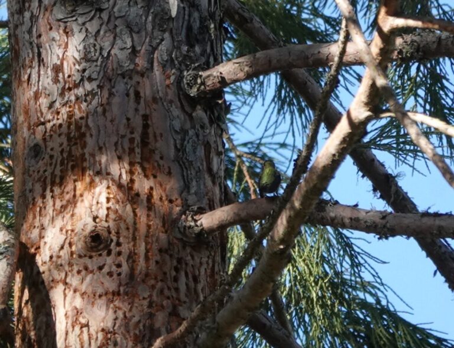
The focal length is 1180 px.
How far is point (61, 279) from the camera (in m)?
2.12
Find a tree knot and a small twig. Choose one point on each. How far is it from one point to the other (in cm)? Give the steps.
Tree knot: at (191, 226), depth: about 215.4 cm
Small twig: at (242, 165), depth: about 267.9 cm
Offset across the image: about 15.2 cm
Depth offset = 267.9 - 215.4 = 52.5 cm
Total distance = sqrt(offset across the image^2 + depth offset^2) = sqrt(15.2^2 + 52.5^2) = 54.7 cm
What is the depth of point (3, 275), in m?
2.03
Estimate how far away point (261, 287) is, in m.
1.83
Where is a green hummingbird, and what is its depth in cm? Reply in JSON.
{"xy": [269, 178], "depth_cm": 243.2}
